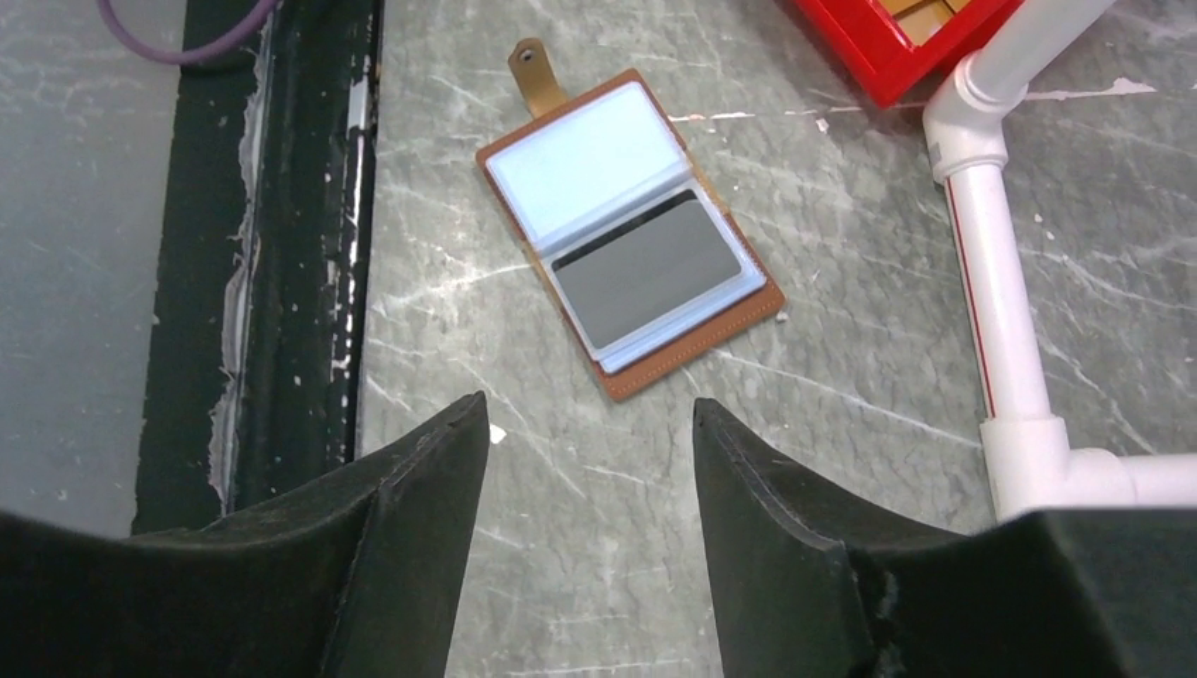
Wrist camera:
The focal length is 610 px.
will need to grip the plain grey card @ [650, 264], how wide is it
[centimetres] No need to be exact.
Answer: Close to 5cm.
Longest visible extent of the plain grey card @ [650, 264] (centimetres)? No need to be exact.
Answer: About 9cm, I think.
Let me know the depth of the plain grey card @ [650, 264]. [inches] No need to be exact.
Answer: The camera is 13in from the plain grey card @ [650, 264].
